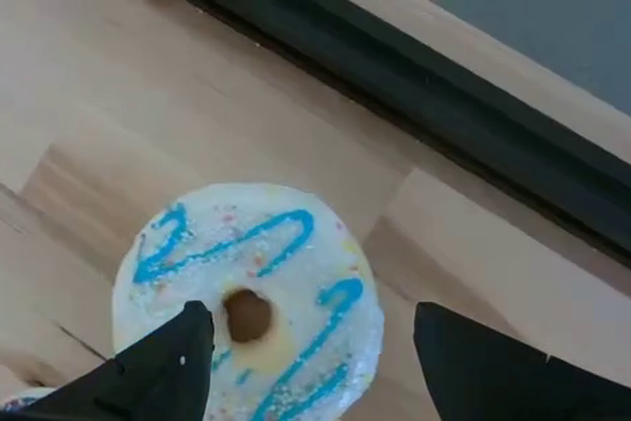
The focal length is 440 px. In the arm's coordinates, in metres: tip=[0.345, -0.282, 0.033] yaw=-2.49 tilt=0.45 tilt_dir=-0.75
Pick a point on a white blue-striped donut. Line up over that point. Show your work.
White blue-striped donut: at (248, 318)
Where the gripper would land: (314, 317)
Error right in the picture ≈ -0.019 m
Error up in the picture ≈ 0.000 m
Picture right, in the arm's axes = (cos(yaw), sin(yaw)) = (cos(-2.49), sin(-2.49)) = (-0.795, -0.606)
Picture up, in the arm's axes = (-sin(yaw), cos(yaw)) = (0.606, -0.795)
Move = error right × picture right + error up × picture up = -0.019 × (-0.795, -0.606) + 0.000 × (0.606, -0.795) = (0.015, 0.012) m
New position = tip + move = (0.345, -0.282) + (0.015, 0.012) = (0.360, -0.270) m
Length of the move = √(0.015² + 0.012²) = 0.019 m
Already lined up (within 0.02 m)? 0.019 < 0.02, so yes
